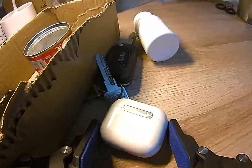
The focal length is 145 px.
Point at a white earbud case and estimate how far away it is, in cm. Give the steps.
Position in the image: (133, 127)
Edge pixels: (105, 116), (164, 138)
Apparent span = √((164 - 105)² + (138 - 116)²) = 63 px
Physical span ≈ 4.8 cm
Depth = focal length × physical span / apparent span = 145 × 4.8 / 63 = 11.0 cm
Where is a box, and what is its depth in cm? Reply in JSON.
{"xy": [70, 81], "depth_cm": 10.9}
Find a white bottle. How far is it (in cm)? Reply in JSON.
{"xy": [157, 36], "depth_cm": 14.9}
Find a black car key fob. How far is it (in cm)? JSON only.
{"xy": [123, 62], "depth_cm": 15.8}
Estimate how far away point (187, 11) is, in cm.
27.6
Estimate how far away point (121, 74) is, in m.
0.147
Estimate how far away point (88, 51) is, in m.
0.126
